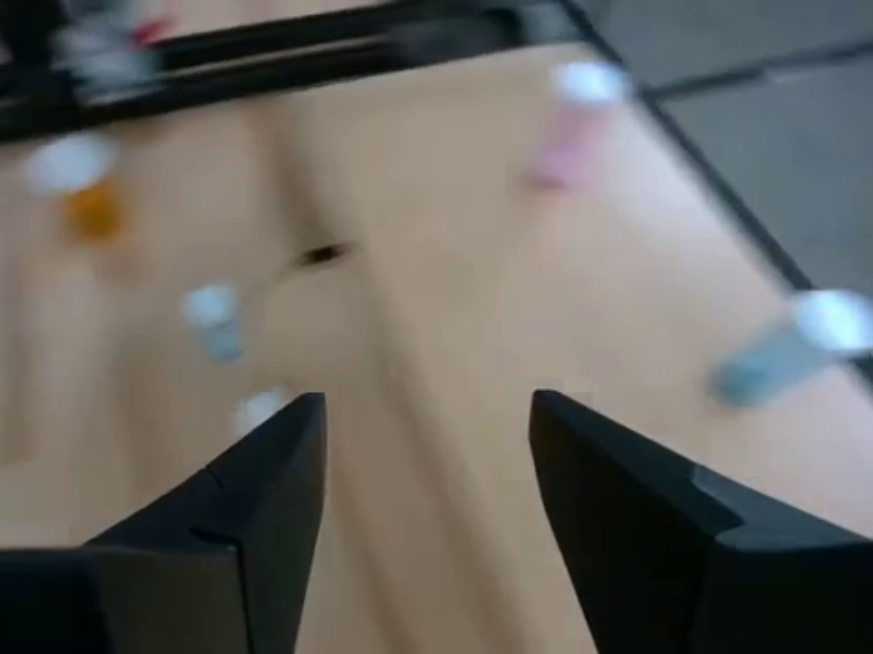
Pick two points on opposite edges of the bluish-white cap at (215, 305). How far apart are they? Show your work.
Real size ≈ 3.2 cm
Edges: (184, 305), (237, 305)
Size in pixels = 237 - 184 = 53 px
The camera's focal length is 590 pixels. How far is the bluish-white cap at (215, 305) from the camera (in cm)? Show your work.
Distance = focal length * real size / size in pixels = 590 * 3.2 / 53 = 35.6 cm
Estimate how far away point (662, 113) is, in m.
1.882
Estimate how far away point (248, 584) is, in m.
0.063
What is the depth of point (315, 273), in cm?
45.3
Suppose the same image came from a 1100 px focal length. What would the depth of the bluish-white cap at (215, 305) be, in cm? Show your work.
Distance = focal length * real size / size in pixels = 1100 * 3.2 / 53 = 66.4 cm
